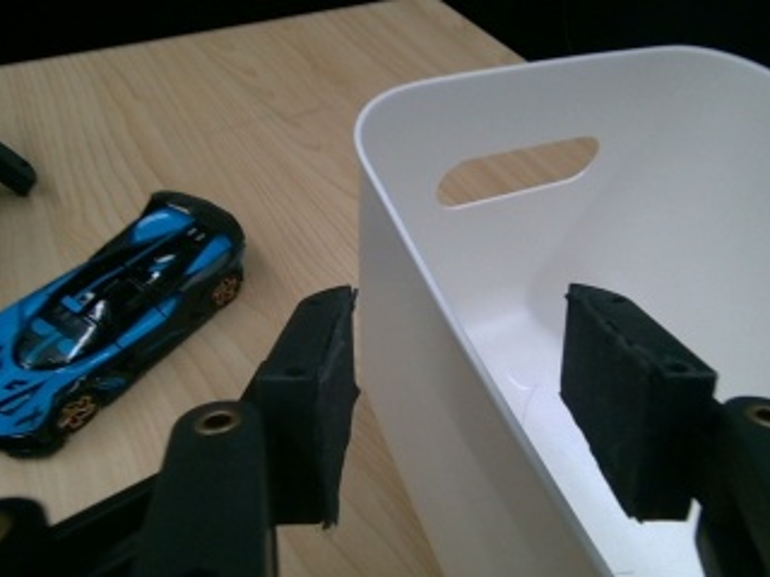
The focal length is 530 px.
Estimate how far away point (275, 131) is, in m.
0.399
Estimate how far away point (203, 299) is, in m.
0.273
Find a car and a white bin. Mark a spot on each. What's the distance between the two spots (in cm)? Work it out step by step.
Car: pixel (49, 359), depth ≈ 23.2 cm
White bin: pixel (739, 212), depth ≈ 23.8 cm
Difference across the image ≈ 31.9 cm
Depth difference = 23.8 − 23.2 = 0.6 cm
Straight-line distance = √(difference across the image² + depth difference²) = √(31.9² + 0.6²) = 31.9 cm
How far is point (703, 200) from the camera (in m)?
0.251
